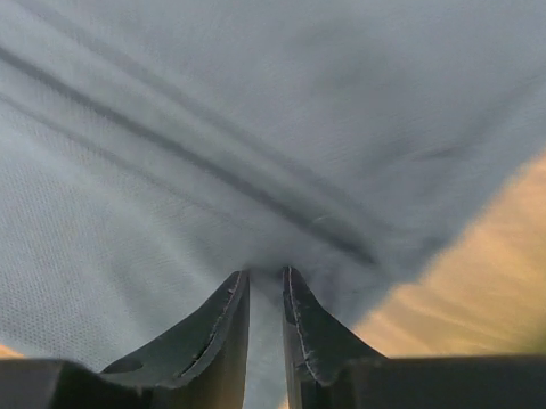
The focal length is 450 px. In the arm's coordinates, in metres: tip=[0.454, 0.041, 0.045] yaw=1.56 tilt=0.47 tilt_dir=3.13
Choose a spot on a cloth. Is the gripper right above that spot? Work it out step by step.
Cloth: at (198, 125)
Where the gripper would land: (265, 264)
Error right in the picture ~ -0.019 m
Error up in the picture ~ 0.049 m
Picture right, in the arm's axes = (cos(yaw), sin(yaw)) = (cos(1.56), sin(1.56)) = (0.011, 1.000)
Picture up, in the arm's axes = (-sin(yaw), cos(yaw)) = (-1.000, 0.011)
Move = error right * picture right + error up * picture up = -0.019 * (0.011, 1.000) + 0.049 * (-1.000, 0.011) = (-0.049, -0.018) m
Goal = tip + move = (0.454, 0.041) + (-0.049, -0.018) = (0.405, 0.023) m
Length of the move = sqrt((-0.049)**2 + (-0.018)**2) = 0.052 m
Lined up (within 0.02 m)? 0.052 >= 0.02, so no
